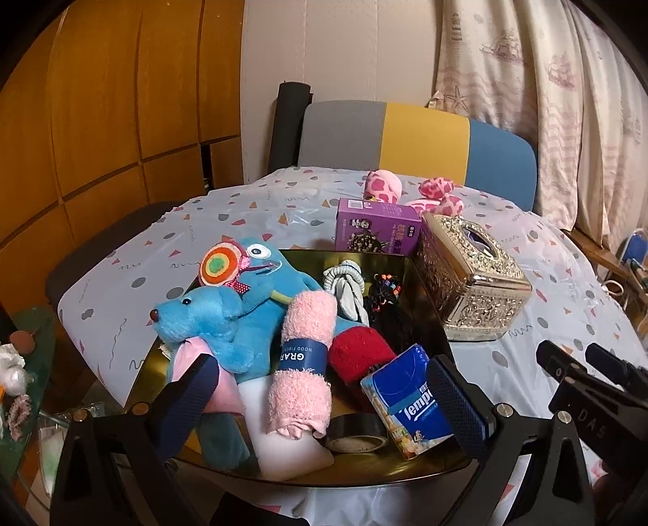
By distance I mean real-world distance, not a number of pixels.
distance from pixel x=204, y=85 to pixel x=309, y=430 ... 1.39 m
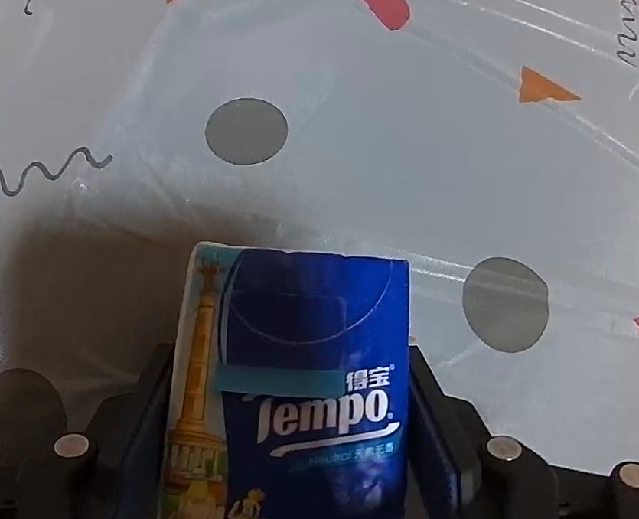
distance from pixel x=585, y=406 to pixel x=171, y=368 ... 0.12 m
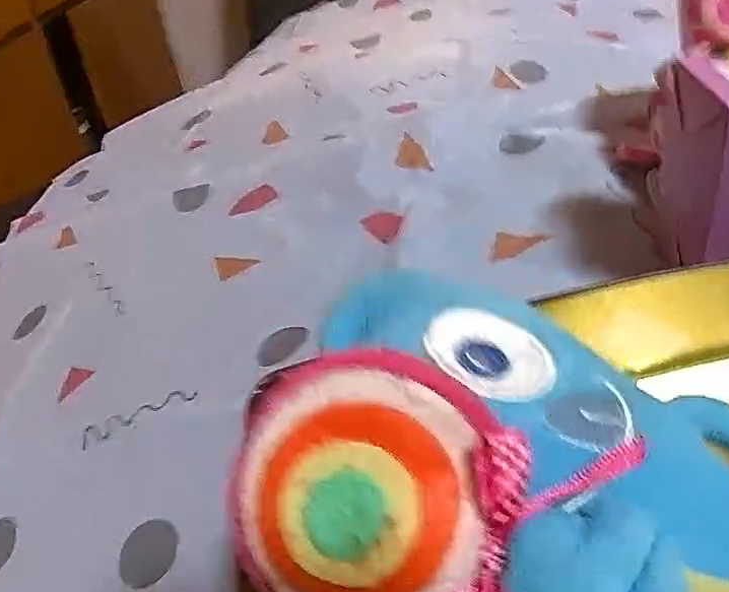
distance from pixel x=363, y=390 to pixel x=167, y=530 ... 0.15 m
